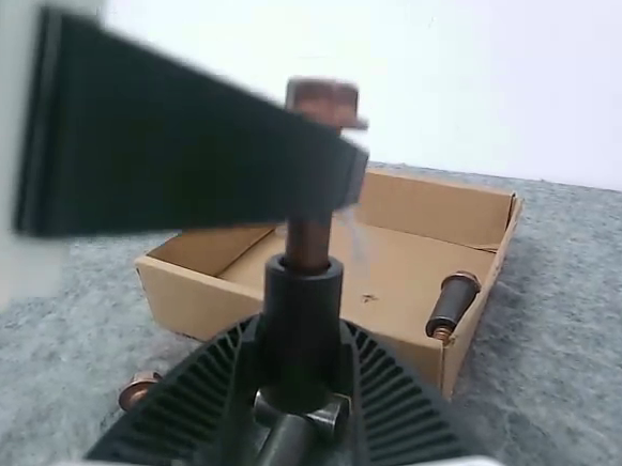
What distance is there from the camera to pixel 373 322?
0.241m

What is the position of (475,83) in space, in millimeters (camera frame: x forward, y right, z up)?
(388, 134, 122)

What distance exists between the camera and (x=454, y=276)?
9.36 inches

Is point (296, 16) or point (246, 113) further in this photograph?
point (296, 16)

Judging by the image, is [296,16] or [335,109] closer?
[335,109]

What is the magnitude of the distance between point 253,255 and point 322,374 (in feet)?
0.651

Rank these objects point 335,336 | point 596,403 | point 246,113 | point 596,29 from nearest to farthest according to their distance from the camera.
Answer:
1. point 246,113
2. point 335,336
3. point 596,403
4. point 596,29

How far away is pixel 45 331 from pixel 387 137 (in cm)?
31.6

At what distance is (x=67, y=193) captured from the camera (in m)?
0.049

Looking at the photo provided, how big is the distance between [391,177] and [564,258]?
11.5 cm

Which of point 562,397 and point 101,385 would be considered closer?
point 562,397

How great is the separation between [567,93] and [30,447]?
39.4 cm

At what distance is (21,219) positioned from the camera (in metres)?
0.048

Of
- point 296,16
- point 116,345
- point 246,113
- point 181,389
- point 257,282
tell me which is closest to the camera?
point 246,113

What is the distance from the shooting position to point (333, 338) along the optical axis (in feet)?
0.355

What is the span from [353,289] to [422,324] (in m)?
0.046

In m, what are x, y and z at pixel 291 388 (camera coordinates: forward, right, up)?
(0.108, -0.004, -0.035)

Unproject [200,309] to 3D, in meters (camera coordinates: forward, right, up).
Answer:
(0.221, -0.050, -0.035)

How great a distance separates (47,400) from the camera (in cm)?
21.1

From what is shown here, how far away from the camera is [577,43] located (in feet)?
1.122

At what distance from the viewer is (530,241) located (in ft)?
1.001

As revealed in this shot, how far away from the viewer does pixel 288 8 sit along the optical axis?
0.441 meters
